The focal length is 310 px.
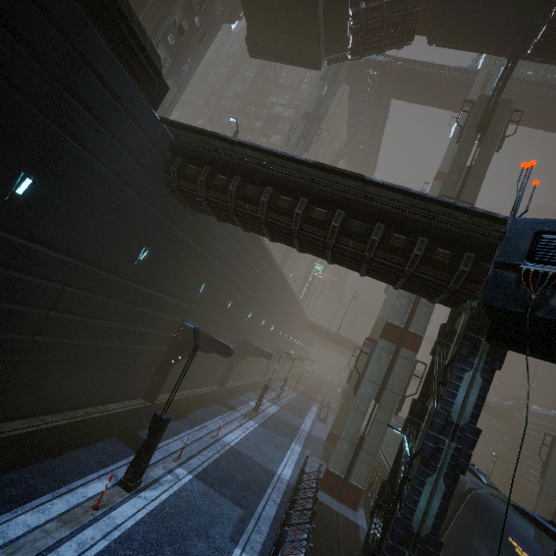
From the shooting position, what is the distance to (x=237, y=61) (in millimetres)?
65406

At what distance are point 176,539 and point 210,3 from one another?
32765 millimetres

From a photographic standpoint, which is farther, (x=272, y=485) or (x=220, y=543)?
(x=272, y=485)

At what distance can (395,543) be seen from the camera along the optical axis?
827cm

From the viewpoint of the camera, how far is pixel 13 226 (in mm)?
8496

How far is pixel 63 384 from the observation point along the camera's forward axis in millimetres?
12336

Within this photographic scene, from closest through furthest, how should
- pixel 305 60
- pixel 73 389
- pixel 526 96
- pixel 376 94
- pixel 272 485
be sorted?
pixel 73 389, pixel 272 485, pixel 305 60, pixel 526 96, pixel 376 94

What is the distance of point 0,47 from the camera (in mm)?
6739

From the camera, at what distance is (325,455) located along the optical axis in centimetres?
2427

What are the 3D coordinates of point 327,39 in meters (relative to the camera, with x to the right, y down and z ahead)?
(3.43, -16.62, 22.12)

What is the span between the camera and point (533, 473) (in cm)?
4491

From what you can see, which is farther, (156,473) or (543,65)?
(543,65)

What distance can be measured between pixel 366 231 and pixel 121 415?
550 inches

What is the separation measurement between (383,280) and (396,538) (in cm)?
776

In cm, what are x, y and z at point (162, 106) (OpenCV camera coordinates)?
(-954, -1411, 2564)

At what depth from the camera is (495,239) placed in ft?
32.4

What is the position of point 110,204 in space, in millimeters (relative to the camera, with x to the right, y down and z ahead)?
(-6082, -2650, 11207)

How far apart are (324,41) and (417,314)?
19.7 metres

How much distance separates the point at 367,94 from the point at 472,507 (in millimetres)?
45292

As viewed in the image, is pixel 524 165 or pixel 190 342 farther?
pixel 190 342

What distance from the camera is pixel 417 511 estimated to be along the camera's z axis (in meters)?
8.42

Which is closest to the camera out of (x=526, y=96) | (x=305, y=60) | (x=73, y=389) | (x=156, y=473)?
(x=156, y=473)

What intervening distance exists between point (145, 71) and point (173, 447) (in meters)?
15.4
